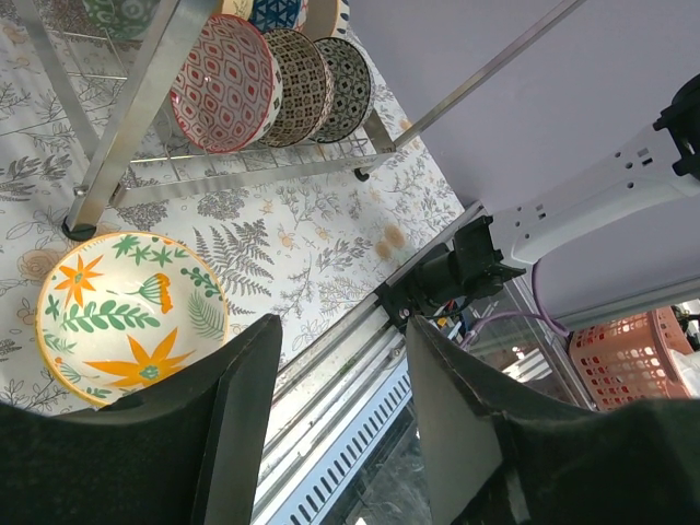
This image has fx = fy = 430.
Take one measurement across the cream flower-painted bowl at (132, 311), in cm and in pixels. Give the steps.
Physical span: about 12.0 cm
Edge pixels: (41, 352), (208, 269)
Span in pixels = sqrt((208 - 41)^2 + (352 - 269)^2) = 186 px
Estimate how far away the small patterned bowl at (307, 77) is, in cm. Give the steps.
Physical span: about 10.1 cm
Edge pixels: (296, 142), (299, 33)
Span in pixels = sqrt((299 - 296)^2 + (142 - 33)^2) = 109 px
Distance from the camera = focal length * physical span / span in pixels = 430 * 10.1 / 109 = 39.8 cm
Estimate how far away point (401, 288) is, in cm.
57.2
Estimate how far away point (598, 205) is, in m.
0.401
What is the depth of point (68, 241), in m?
0.336
